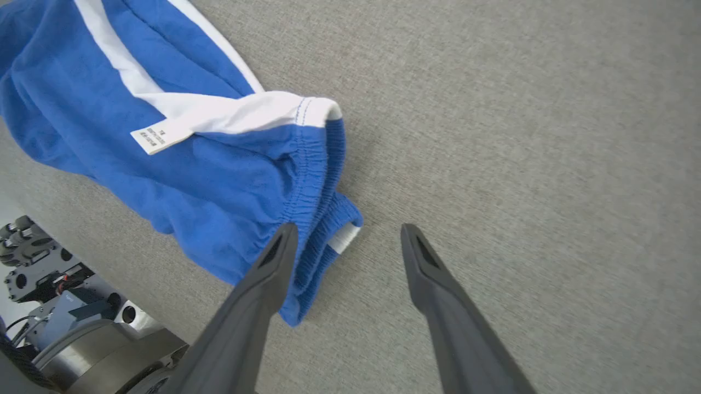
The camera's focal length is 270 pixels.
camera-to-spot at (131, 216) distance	20 cm
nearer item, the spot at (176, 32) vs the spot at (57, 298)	the spot at (176, 32)
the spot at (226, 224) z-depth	15 cm
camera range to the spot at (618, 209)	16 cm
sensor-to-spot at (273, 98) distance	14 cm
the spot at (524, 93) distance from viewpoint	17 cm
